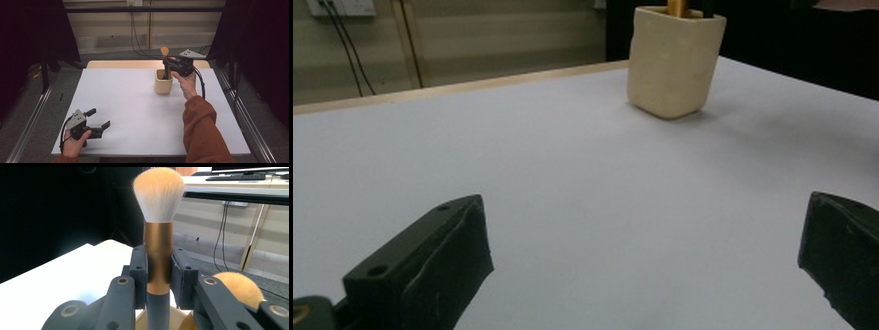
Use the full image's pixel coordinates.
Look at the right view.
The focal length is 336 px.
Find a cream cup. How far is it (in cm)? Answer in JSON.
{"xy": [676, 62], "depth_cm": 34.9}
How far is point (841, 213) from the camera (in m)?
0.08
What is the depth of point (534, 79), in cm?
47.2
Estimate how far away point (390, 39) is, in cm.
122.2
